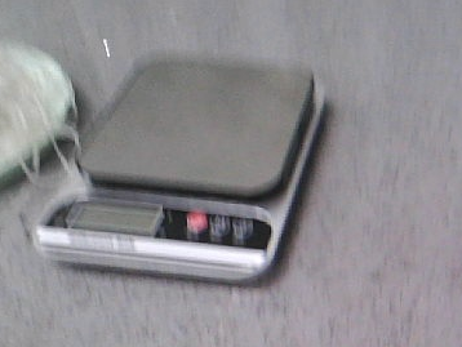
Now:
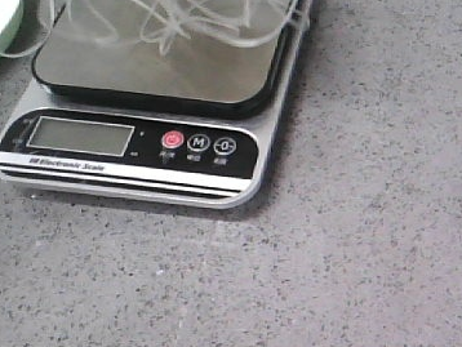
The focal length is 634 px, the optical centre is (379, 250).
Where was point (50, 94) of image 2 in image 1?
[89, 179]
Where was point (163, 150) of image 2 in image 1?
[188, 227]
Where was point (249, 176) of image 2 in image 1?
[263, 250]
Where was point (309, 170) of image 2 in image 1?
[316, 247]
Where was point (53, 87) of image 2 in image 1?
[91, 172]
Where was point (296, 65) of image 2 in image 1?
[306, 159]
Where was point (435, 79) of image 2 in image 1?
[428, 172]
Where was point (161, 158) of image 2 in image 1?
[186, 234]
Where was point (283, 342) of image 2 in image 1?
out of view
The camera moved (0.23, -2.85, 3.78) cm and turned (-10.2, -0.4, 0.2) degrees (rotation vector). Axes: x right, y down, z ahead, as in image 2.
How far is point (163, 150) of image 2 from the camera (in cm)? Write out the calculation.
In image 1: (188, 227)
Lens distortion: small
Without the rotation = (188, 227) rotated by (10.2, 0.4, -0.2) degrees = (188, 113)
Parallax in y = 113 − 150 = -37 px
Pixels from centre = 113 − 250 = -137 px
Depth = (focal length × move down − pixels from centre × move ahead) / parallax = (634 × (-2.85) − (-137) × 3.78) / (-37) = (-1806.9 − (-517.86)) / (-37) = -1289.04 / (-37) = 34.8 cm
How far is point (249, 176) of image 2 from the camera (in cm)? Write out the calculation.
In image 1: (263, 250)
Lens distortion: small
Without the rotation = (263, 250) rotated by (10.2, 0.4, -0.2) degrees = (266, 136)
Parallax in y = 136 − 176 = -40 px
Pixels from centre = 136 − 250 = -114 px
Depth = (focal length × move down − pixels from centre × move ahead) / parallax = (634 × (-2.85) − (-114) × 3.78) / (-40) = (-1806.9 − (-430.92)) / (-40) = -1375.98 / (-40) = 34.4 cm
